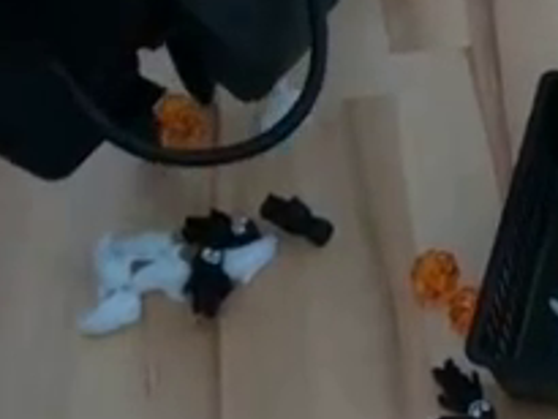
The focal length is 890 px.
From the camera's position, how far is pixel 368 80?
49.1 centimetres

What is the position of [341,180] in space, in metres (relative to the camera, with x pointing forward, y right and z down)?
(0.454, 0.032, -0.014)

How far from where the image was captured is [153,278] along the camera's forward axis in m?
0.425

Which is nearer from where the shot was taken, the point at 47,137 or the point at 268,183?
the point at 47,137

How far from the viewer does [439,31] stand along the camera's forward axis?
0.507 m

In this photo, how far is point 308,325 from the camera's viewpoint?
0.406 m

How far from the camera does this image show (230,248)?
0.428 m

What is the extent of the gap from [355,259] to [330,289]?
2.0 centimetres

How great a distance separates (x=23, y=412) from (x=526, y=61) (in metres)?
0.305

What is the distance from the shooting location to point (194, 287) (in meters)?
0.417

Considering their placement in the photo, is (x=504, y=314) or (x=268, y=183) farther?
(x=268, y=183)

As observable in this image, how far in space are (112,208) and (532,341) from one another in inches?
8.47

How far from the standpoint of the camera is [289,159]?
18.36 inches

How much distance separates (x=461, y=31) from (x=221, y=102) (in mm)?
138

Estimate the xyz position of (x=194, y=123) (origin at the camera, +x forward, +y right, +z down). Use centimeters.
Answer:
(48.7, -4.1, -4.3)

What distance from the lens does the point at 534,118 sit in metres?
0.387

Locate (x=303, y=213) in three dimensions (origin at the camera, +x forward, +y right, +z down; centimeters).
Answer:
(43.1, 1.3, 0.2)

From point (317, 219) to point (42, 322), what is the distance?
0.132 m

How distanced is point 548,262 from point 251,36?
164mm

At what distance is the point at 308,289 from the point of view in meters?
0.417
